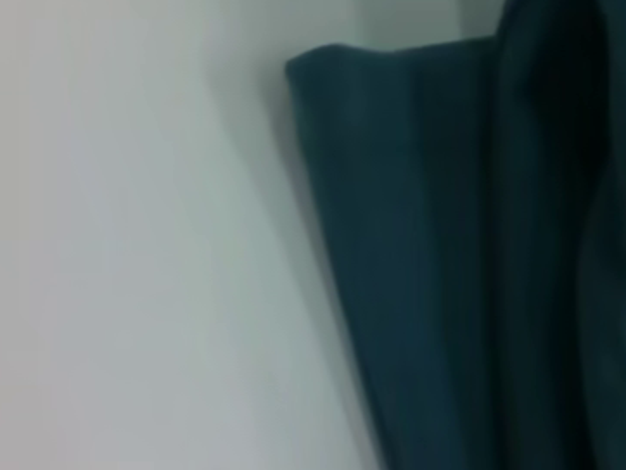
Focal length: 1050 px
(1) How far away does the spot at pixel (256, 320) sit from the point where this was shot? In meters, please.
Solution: Around 0.203 meters
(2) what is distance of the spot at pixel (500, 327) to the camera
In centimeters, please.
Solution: Around 21.5 centimeters
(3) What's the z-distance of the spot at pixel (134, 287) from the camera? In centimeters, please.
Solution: Around 19.7 centimeters
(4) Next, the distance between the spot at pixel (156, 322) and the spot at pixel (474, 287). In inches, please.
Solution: Around 2.6 inches
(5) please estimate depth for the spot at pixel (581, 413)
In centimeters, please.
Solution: Around 20.7 centimeters
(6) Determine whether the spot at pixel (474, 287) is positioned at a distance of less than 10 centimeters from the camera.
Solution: No
